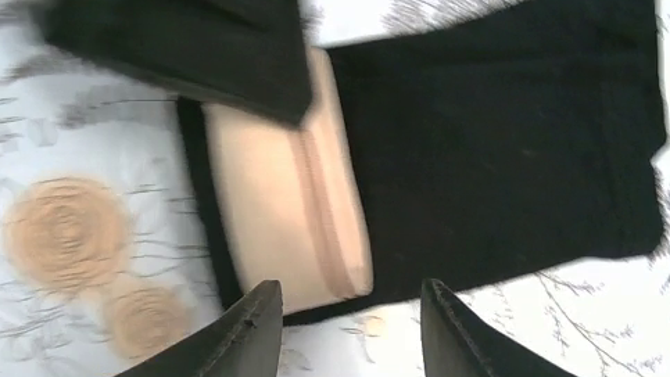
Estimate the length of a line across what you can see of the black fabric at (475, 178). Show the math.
Real size ≈ 10.1 cm
Opposite edges: (444, 29), (496, 280)
Size in pixels = √((496 − 444)² + (280 − 29)²) = 256 px
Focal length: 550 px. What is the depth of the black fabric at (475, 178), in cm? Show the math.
Depth = focal length × real size / size in pixels = 550 × 10.1 / 256 = 21.7 cm
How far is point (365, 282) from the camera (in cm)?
18.1
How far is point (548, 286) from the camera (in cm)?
22.3
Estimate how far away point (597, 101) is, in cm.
22.0
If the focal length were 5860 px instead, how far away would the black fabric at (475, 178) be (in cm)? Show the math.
Depth = focal length × real size / size in pixels = 5860 × 10.1 / 256 = 231.2 cm
